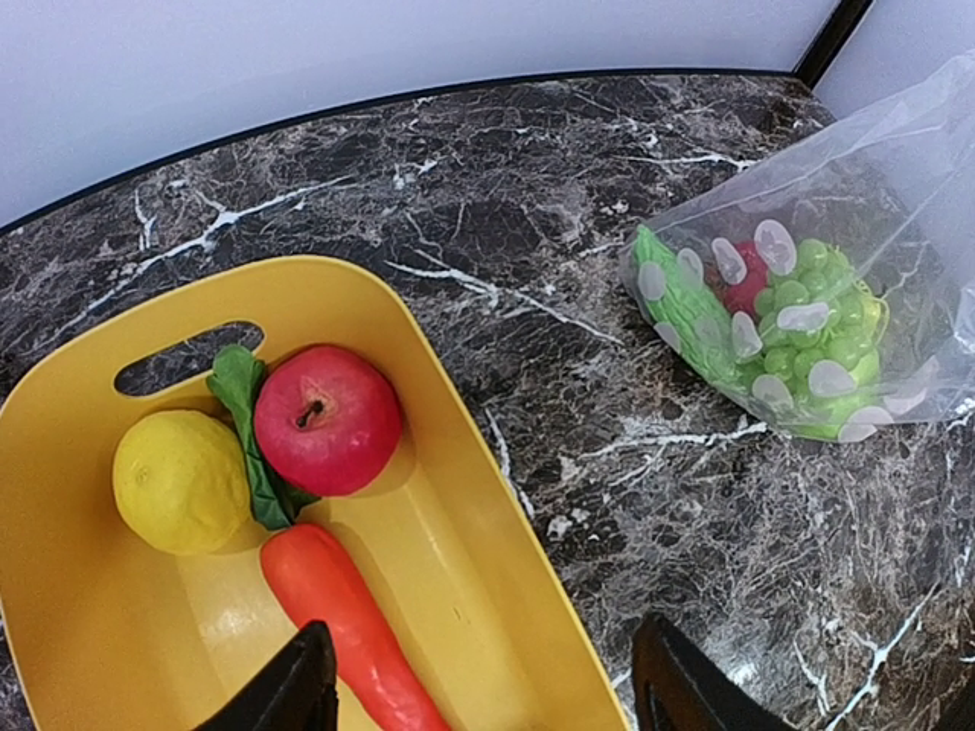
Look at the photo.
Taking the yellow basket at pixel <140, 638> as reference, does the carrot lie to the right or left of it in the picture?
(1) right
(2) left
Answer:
1
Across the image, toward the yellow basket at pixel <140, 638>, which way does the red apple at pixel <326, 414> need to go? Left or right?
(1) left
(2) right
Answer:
1
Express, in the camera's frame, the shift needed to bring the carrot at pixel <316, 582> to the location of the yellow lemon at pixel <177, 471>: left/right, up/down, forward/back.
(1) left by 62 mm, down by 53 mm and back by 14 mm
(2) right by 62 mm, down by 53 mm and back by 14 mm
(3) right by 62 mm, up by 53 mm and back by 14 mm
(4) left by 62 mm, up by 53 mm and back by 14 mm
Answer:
4
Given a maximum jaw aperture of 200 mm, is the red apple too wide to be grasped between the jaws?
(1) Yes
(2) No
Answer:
2
